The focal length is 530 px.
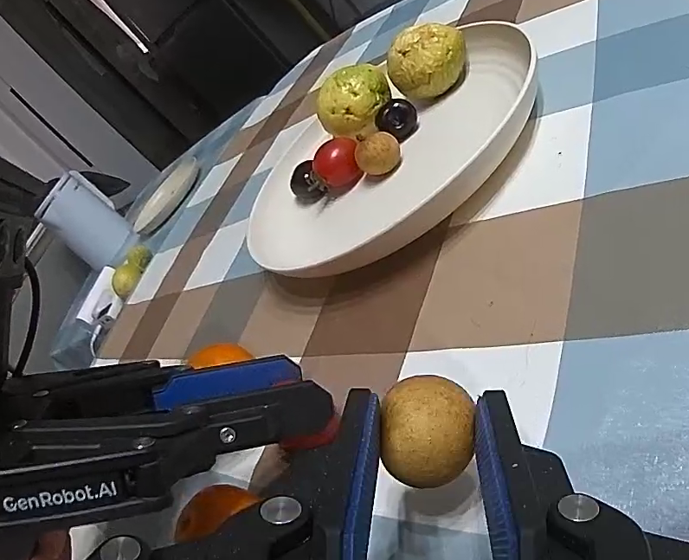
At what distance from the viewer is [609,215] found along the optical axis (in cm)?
18.2

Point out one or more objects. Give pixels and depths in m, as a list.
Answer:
- round brown longan (428, 429): 0.120 m

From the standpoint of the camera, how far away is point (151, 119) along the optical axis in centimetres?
285.1

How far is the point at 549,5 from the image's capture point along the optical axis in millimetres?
328

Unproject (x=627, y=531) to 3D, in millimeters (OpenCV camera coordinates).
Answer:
(41, 39, 66)

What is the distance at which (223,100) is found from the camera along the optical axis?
252.7cm

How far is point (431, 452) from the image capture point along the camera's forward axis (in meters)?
0.120

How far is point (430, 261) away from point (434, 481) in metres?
0.132

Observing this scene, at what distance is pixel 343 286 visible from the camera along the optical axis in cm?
27.6

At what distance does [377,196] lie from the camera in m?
0.302

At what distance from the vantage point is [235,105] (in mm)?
2528

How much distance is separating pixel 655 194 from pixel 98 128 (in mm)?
3471

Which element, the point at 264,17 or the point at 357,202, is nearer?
the point at 357,202

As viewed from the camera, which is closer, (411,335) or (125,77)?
(411,335)

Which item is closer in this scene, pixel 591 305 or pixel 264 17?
pixel 591 305

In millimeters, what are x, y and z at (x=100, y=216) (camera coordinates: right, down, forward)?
(-611, -153, 1218)

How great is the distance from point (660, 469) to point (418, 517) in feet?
0.261

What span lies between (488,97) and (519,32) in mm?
44
